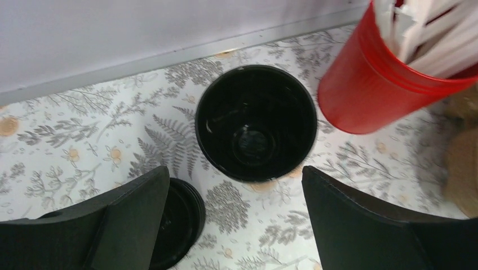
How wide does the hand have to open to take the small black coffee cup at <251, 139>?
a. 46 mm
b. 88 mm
b. 88 mm
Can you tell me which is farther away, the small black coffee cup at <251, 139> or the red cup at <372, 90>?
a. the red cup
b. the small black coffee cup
b. the small black coffee cup
